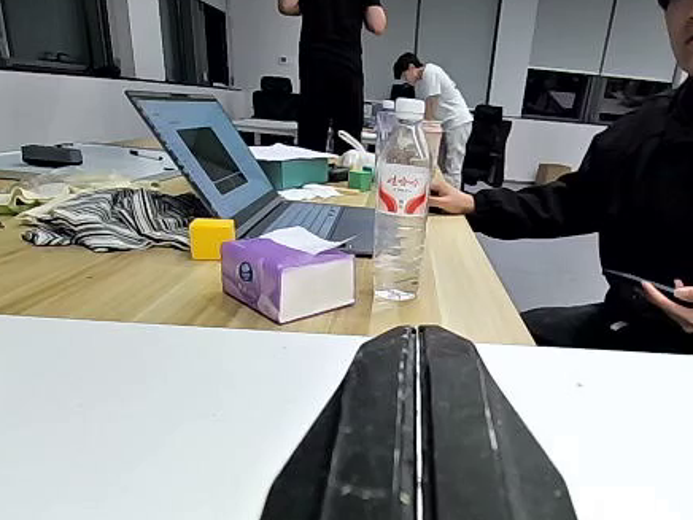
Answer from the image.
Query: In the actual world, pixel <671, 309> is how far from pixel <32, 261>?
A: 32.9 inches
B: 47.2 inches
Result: A
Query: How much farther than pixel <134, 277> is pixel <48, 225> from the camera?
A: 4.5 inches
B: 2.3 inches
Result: A
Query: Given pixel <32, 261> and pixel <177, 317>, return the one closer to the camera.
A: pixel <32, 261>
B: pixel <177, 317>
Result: B
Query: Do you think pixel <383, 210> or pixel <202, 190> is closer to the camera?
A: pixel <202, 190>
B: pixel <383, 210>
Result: B
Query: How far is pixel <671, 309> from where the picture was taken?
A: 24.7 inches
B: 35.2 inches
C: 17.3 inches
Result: A
